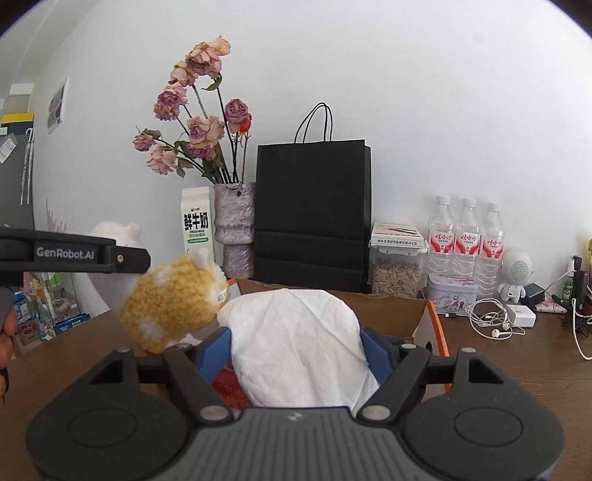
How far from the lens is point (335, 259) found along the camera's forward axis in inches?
22.30

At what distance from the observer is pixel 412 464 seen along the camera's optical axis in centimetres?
3.8

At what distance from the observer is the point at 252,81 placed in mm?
636

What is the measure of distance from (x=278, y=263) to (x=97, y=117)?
124.4 cm

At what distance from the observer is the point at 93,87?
3.038ft

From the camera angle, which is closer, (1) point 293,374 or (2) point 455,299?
(1) point 293,374

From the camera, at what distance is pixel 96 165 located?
1.008 metres

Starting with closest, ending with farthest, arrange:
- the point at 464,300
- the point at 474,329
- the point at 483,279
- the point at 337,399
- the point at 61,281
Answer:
the point at 337,399
the point at 474,329
the point at 464,300
the point at 483,279
the point at 61,281

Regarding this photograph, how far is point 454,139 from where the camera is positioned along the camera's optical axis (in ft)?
1.630

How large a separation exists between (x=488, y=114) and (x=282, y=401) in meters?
0.692

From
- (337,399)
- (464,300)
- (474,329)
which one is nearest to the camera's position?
(337,399)

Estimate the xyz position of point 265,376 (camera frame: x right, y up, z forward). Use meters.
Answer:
(-0.014, -0.050, 0.118)

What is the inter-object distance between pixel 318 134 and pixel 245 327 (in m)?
0.589

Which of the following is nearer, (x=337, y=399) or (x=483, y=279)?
(x=337, y=399)

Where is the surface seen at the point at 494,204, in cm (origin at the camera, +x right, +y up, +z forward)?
(42.8, 13.6, 47.4)

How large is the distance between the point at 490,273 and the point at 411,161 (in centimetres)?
30.6

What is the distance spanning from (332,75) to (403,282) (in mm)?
524

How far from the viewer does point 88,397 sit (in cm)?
5.0

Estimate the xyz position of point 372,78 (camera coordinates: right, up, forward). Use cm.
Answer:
(18.0, 45.1, 52.6)

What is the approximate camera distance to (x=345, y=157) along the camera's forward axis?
0.503 m

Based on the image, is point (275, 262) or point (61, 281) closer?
point (275, 262)

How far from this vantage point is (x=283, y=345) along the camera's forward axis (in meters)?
0.130

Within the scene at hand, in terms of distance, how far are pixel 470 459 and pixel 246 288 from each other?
453 mm
